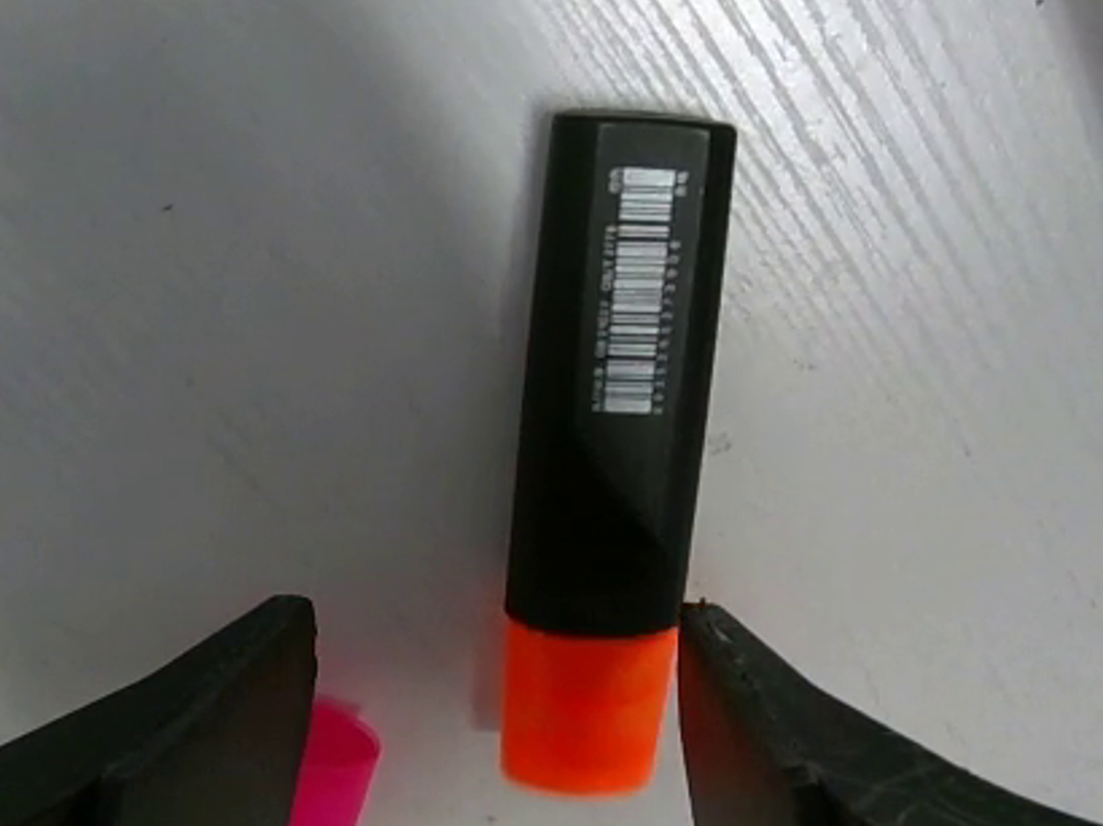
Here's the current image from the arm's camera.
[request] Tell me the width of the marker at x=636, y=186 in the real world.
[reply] roughly 2.6 centimeters
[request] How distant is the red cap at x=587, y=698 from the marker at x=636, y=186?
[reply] roughly 7.6 centimeters
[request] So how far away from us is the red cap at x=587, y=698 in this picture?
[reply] roughly 16.3 centimeters
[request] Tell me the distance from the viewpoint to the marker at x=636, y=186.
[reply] roughly 13.3 centimeters
